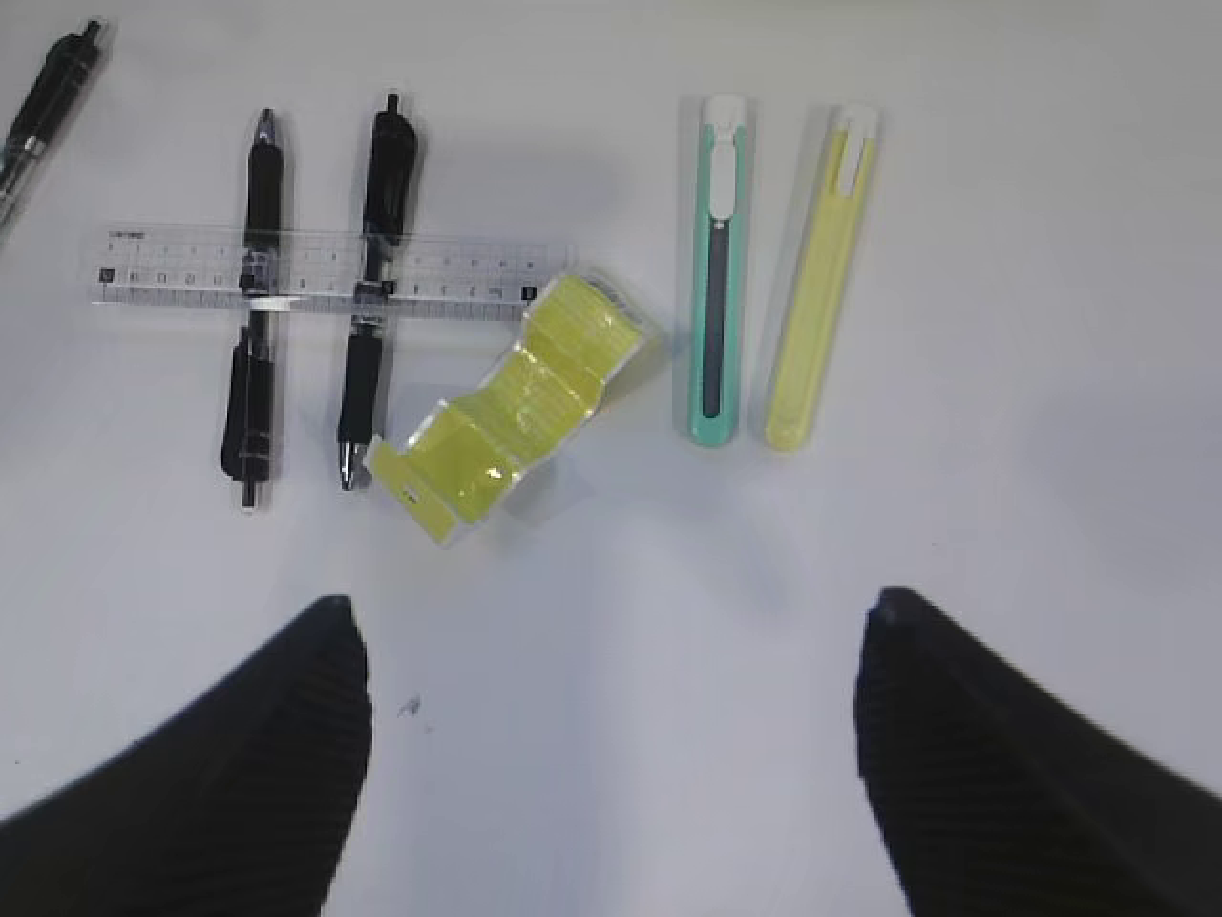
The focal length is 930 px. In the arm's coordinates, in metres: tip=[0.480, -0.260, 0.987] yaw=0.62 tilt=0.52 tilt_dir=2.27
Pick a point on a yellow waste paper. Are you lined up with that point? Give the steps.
Yellow waste paper: pixel (512, 405)
Spot straight below the gripper: (621, 548)
Offset right in the image ≈ -0.039 m
Offset up in the image ≈ 0.051 m
Image right, in the arm's axes = (cos(yaw), sin(yaw)) = (cos(0.62), sin(0.62)) = (0.814, 0.581)
Image up, in the arm's axes = (-sin(yaw), cos(yaw)) = (-0.581, 0.814)
Move = offset right × image right + offset up × image up = -0.039 × (0.814, 0.581) + 0.051 × (-0.581, 0.814) = (-0.061, 0.019) m
Target = tip + move = (0.480, -0.260) + (-0.061, 0.019) = (0.419, -0.241) m
Distance to move = √((-0.061)² + 0.019²) = 0.064 m
Lined up (within 0.02 m)? 0.064 ≥ 0.02, so no
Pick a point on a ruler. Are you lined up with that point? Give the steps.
Ruler: pixel (316, 268)
Spot straight below the gripper: (621, 548)
Offset right in the image ≈ -0.110 m
Offset up in the image ≈ 0.102 m
Image right, in the arm's axes = (cos(yaw), sin(yaw)) = (cos(0.62), sin(0.62)) = (0.814, 0.581)
Image up, in the arm's axes = (-sin(yaw), cos(yaw)) = (-0.581, 0.814)
Move = offset right × image right + offset up × image up = -0.110 × (0.814, 0.581) + 0.102 × (-0.581, 0.814) = (-0.149, 0.019) m
Target = tip + move = (0.480, -0.260) + (-0.149, 0.019) = (0.331, -0.241) m
Distance to move = √((-0.149)² + 0.019²) = 0.150 m
Lined up (within 0.02 m)? 0.150 ≥ 0.02, so no
